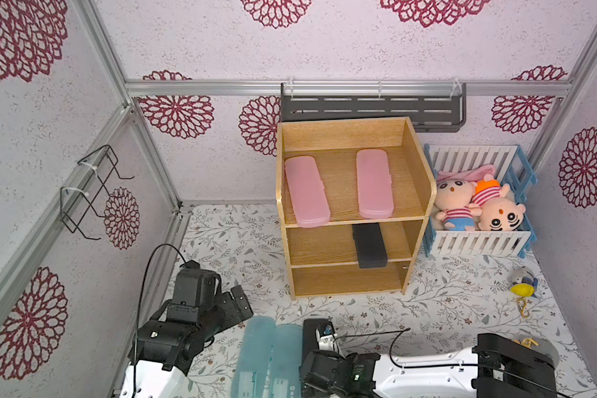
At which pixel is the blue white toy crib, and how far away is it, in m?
(485, 201), 1.065 m
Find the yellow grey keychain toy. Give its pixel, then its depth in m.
(524, 288), 0.970 m
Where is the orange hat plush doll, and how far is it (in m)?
(493, 209), 1.044 m
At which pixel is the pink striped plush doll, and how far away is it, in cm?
(454, 188), 104.9 cm
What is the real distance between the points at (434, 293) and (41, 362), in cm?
92.9
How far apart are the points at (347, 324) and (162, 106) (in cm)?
79.7
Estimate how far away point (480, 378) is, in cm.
46.4
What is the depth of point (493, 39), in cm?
87.6
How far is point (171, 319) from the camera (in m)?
0.55
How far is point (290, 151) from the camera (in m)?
0.90
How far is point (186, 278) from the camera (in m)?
0.55
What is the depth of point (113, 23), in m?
0.84
